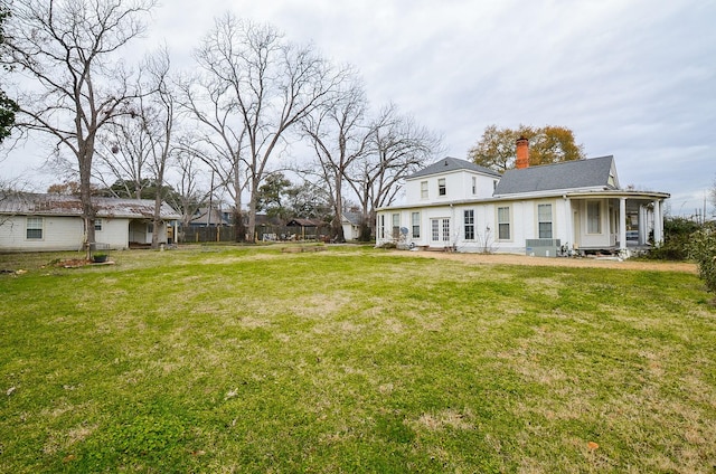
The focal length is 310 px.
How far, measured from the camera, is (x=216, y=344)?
3.92m

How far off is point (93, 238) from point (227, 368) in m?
19.0

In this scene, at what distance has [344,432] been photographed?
2268 millimetres

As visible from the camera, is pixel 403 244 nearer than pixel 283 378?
No

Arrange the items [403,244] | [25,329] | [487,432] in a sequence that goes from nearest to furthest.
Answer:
[487,432] → [25,329] → [403,244]

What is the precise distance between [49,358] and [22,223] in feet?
67.7

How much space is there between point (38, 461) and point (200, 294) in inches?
191

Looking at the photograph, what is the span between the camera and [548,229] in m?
14.0

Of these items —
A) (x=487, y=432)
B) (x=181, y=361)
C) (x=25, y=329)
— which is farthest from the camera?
(x=25, y=329)

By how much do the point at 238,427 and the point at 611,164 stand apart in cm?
2086

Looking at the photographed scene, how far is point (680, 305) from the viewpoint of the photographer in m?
5.34

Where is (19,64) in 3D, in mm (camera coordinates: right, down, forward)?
(-15719, -8028, 14289)

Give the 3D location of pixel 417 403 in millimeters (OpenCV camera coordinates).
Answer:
(509, 1412, 2615)

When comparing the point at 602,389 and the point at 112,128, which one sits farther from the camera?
the point at 112,128

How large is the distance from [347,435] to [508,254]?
1454cm

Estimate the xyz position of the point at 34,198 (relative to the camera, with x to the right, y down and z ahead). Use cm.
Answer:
(-1890, -225, 1795)

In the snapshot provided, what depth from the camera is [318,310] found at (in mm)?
5371

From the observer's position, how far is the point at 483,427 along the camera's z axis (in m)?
2.29

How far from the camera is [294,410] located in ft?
8.32

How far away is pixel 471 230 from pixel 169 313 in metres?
14.7

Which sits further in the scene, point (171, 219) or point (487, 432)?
point (171, 219)

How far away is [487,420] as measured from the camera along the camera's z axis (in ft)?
7.75

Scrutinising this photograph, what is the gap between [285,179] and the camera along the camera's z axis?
47.9 meters
